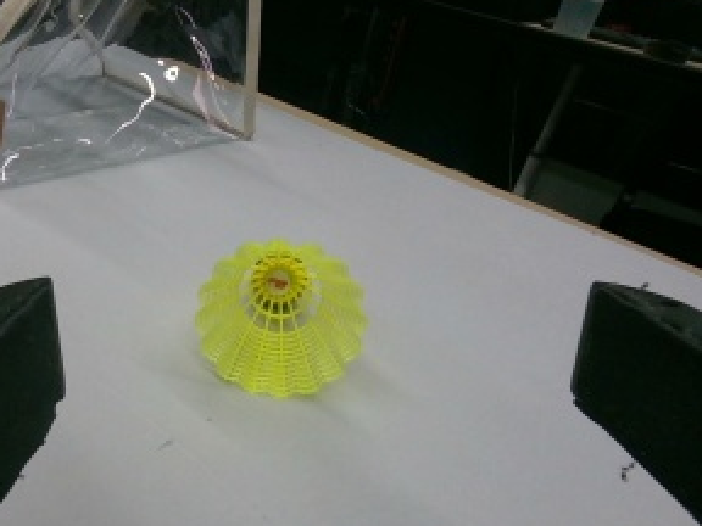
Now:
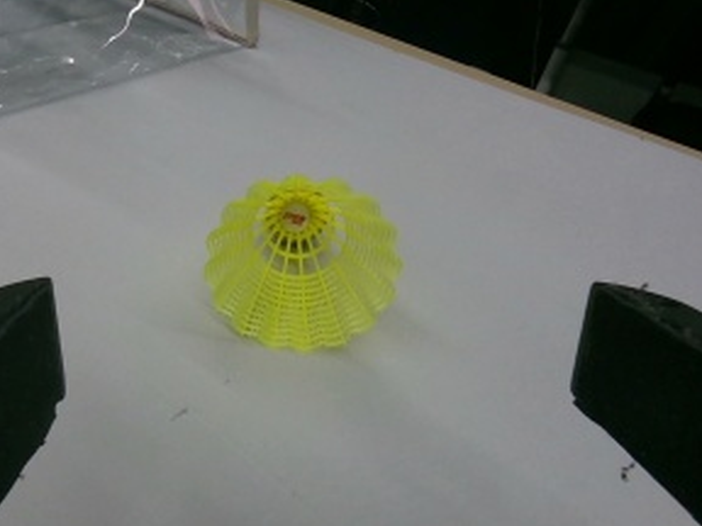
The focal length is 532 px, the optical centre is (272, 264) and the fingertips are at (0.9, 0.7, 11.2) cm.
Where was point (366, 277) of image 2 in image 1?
[337, 332]
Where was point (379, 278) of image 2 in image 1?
[347, 334]
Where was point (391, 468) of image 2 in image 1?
[355, 501]
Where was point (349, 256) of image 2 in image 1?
[324, 315]
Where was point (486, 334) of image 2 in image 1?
[449, 391]
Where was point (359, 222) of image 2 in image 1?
[332, 284]
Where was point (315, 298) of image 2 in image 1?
[293, 352]
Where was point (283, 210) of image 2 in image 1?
[268, 275]
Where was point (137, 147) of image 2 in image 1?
[140, 217]
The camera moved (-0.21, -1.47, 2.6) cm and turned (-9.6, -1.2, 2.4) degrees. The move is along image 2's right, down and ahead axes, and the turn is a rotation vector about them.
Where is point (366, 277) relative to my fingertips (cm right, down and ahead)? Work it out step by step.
In image 1: (337, 332)
Lens distortion: small
With the camera's turn undone = (337, 332) rotated by (9.6, 1.2, -2.4) degrees = (349, 240)
Parallax in y = 240 - 277 = -37 px
Pixels from centre = 240 - 264 = -24 px
Depth = (focal length · move down - pixels from centre · move ahead) / parallax = (532 · (-1.47) - (-24) · 2.6) / (-37) = (-782.04 - (-62.4)) / (-37) = -719.64 / (-37) = 19.4 cm
Right of the camera = (x - centre x) · depth / focal length = (366 - 272) · 19.4 / 532 = 3.4 cm
Down from the camera = (y - centre y) · depth / focal length = (277 - 264) · 19.4 / 532 = 0.5 cm
From the fingertips = (right, down, depth) - fingertips = (3.4, 0.5, 19.4) - (0.9, 0.7, 11.2) = (2.5, -0.2, 8.2) cm
Between the fingers? no
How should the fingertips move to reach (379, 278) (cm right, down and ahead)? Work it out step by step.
In image 1: (347, 334)
Lens distortion: small
With the camera's turn undone = (347, 334) rotated by (9.6, 1.2, -2.4) degrees = (359, 241)
Parallax in y = 241 - 278 = -37 px
Pixels from centre = 241 - 264 = -23 px
Depth = (focal length · move down - pixels from centre · move ahead) / parallax = (532 · (-1.47) - (-23) · 2.6) / (-37) = (-782.04 - (-59.8)) / (-37) = -722.24 / (-37) = 19.5 cm
Right of the camera = (x - centre x) · depth / focal length = (379 - 272) · 19.5 / 532 = 3.9 cm
Down from the camera = (y - centre y) · depth / focal length = (278 - 264) · 19.5 / 532 = 0.5 cm
From the fingertips = (right, down, depth) - fingertips = (3.9, 0.5, 19.5) - (0.9, 0.7, 11.2) = (3.0, -0.2, 8.3) cm
Between the fingers? no
